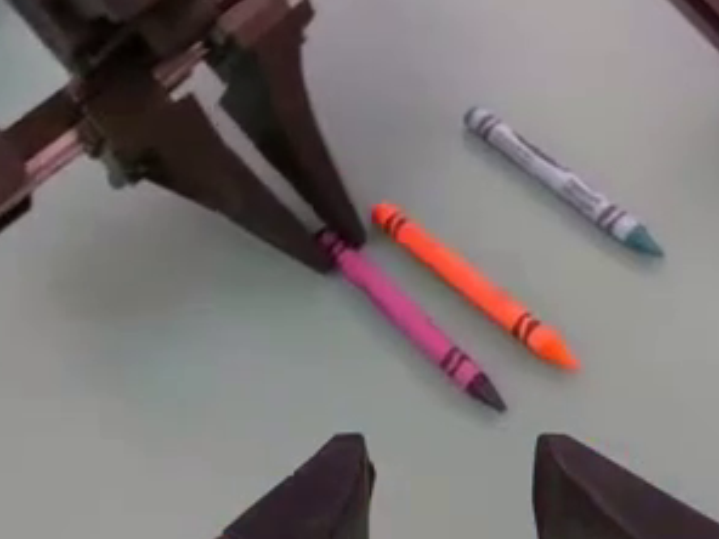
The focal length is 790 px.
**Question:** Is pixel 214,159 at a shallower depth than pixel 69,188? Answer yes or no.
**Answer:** yes

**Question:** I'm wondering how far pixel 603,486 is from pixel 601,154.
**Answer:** 8.6 inches

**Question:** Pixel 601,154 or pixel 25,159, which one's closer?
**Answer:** pixel 25,159

